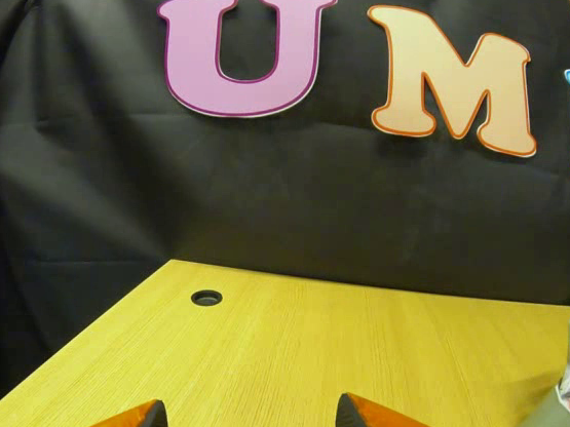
If I'm looking through this camera, how far away is the point at 283,116? In inches, please. -> 22 in.
If I'm looking through this camera, how far away is the point at 461,255? In inches, please. -> 24 in.
If I'm looking through this camera, how far away is the point at 332,107? In inches, please. -> 22 in.
If I'm looking through this camera, how far away is the point at 464,82? In inches, please. -> 20 in.
